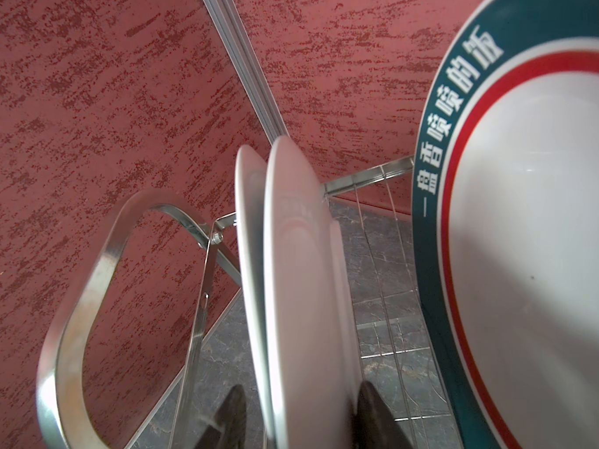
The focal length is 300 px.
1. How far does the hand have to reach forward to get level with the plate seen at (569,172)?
3.8 cm ahead.
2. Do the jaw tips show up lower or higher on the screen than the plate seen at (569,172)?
The jaw tips are lower in the photo.
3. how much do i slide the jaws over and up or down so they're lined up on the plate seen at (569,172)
About 9.6 cm right and 5.9 cm up.
